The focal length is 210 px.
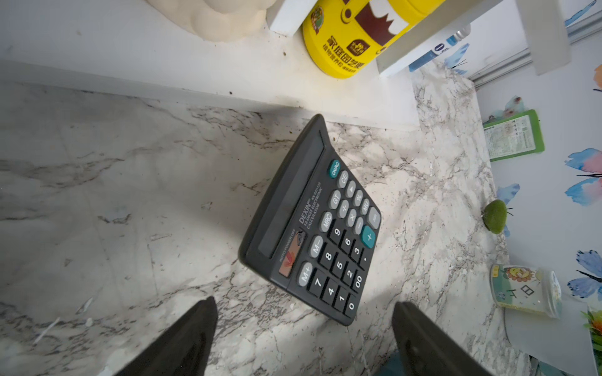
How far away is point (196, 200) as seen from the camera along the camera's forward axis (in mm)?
145

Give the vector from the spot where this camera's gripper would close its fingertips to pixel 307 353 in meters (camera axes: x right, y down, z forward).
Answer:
(0.003, 0.077, 0.082)

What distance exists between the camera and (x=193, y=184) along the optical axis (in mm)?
145

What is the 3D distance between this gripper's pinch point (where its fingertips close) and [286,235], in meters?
0.060

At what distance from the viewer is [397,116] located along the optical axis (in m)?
0.287

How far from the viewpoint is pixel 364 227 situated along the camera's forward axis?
215 millimetres

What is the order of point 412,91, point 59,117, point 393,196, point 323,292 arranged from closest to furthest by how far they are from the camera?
point 59,117 → point 323,292 → point 393,196 → point 412,91

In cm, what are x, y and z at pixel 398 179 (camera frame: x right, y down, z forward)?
(13.1, -1.6, 29.4)

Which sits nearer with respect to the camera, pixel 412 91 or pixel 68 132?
pixel 68 132

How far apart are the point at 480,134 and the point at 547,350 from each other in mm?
450

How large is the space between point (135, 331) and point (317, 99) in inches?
8.18

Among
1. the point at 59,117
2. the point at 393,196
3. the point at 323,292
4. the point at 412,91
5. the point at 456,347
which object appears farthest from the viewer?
the point at 412,91

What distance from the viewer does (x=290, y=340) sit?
0.561 ft

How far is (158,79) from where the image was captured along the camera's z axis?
12.8 centimetres

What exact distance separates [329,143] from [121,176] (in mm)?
145

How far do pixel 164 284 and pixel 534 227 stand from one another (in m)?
0.809

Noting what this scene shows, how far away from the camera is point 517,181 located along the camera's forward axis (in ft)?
1.868

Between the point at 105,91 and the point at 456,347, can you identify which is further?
the point at 105,91

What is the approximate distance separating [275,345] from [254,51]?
21.6 centimetres

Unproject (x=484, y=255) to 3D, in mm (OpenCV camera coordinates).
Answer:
(385, 128, 448)

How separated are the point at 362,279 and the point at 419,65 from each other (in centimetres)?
32.3

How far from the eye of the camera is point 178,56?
0.445 ft

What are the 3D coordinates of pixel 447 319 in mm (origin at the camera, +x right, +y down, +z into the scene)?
(220, 182, 322)

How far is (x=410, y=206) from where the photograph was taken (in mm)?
303

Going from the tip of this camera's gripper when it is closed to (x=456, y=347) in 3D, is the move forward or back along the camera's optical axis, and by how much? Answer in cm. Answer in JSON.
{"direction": "back", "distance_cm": 2.9}

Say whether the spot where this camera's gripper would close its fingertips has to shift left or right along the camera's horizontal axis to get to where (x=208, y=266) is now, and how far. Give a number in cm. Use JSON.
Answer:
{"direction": "left", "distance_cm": 6.5}

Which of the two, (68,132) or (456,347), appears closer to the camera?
(456,347)
